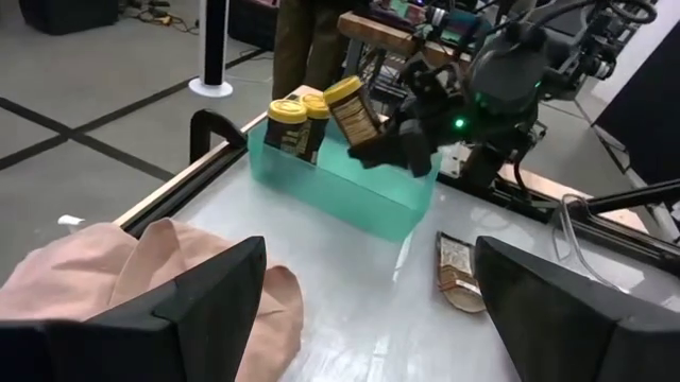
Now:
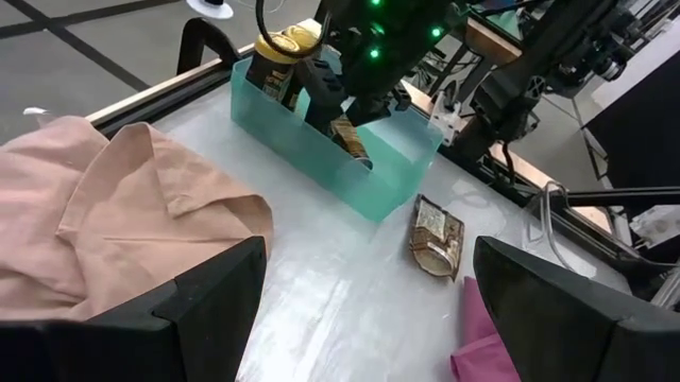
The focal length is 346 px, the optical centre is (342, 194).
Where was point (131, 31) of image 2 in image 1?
[144, 125]
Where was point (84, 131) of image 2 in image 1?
[115, 235]
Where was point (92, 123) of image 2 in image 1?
[122, 226]
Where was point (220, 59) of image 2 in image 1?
[227, 142]
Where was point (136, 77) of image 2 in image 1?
[157, 167]
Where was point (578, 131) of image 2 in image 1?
[588, 129]
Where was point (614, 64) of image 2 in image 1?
[604, 63]
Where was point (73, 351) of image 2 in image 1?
on the gripper
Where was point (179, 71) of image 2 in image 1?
[191, 159]
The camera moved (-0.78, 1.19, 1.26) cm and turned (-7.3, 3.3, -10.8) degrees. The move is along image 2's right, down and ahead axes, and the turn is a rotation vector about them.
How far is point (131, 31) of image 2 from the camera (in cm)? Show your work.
Match in image 1: (144, 125)
Lens distortion: small
With the camera's turn undone = (144, 125) rotated by (7.3, -3.3, 10.8) degrees = (130, 33)
Parallax in y = 33 - 31 = 2 px, too small to triangulate
Depth by eye ~ 181.8 cm
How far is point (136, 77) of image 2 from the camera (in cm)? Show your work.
Match in image 1: (157, 167)
Lens distortion: small
With the camera's turn undone = (157, 167) rotated by (7.3, -3.3, 10.8) degrees = (139, 82)
Parallax in y = 82 - 77 = 5 px, too small to triangulate
Depth by eye ~ 161.9 cm
